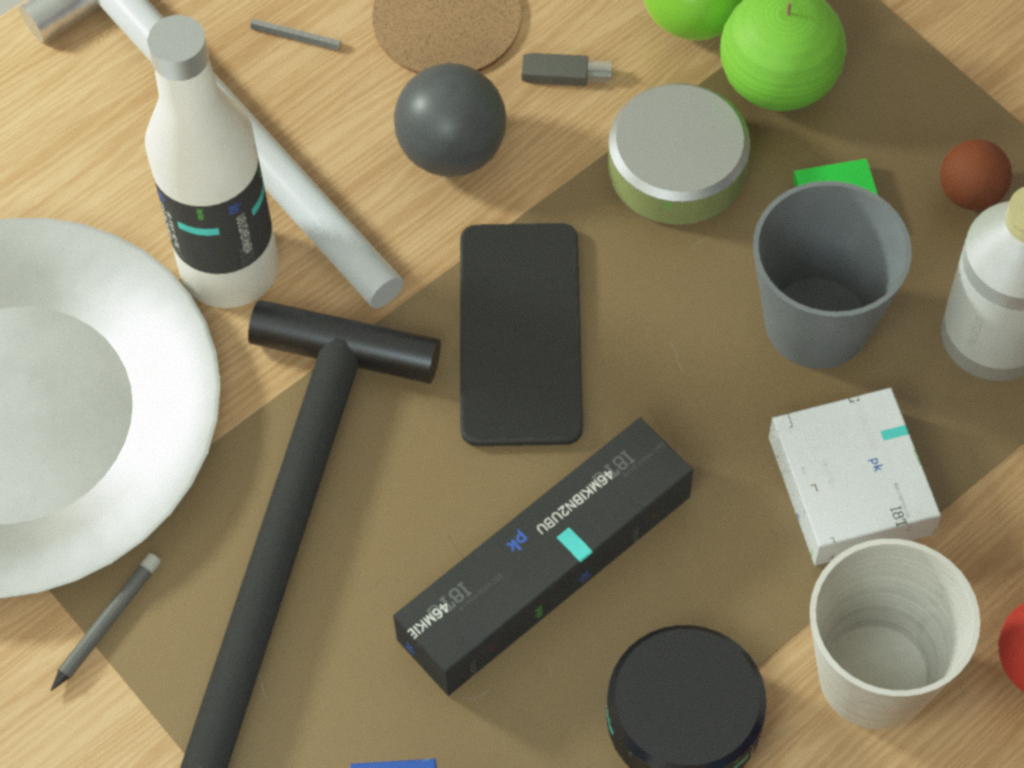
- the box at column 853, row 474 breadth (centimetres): 8
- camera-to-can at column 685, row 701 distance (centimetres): 128
